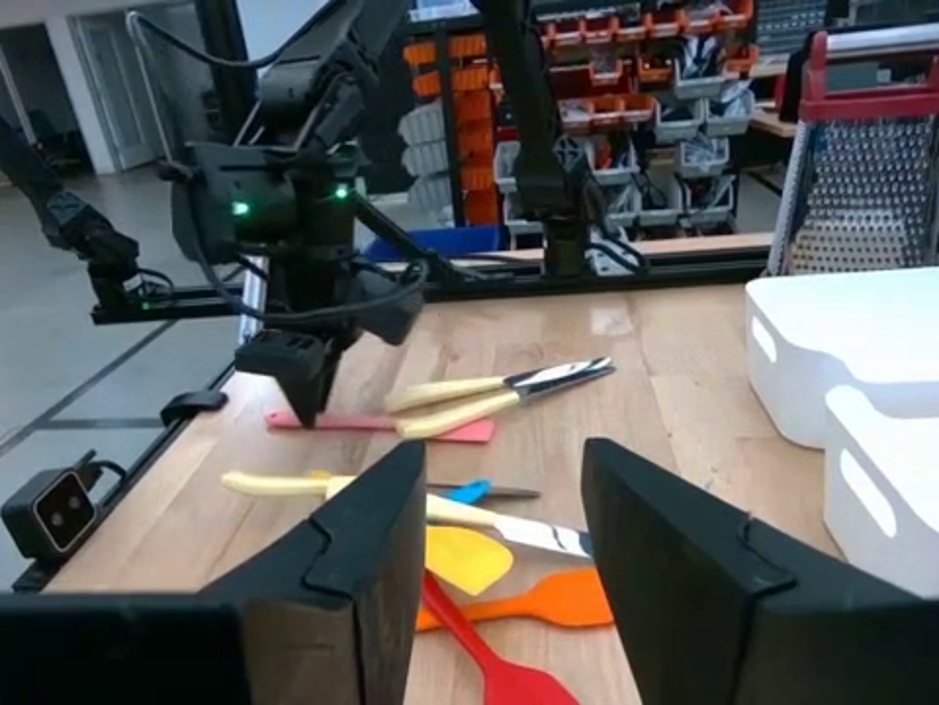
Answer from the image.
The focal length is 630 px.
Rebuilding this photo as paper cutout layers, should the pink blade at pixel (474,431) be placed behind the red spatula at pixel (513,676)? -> Yes.
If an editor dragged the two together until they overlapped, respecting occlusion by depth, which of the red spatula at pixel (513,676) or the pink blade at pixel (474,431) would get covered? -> The pink blade.
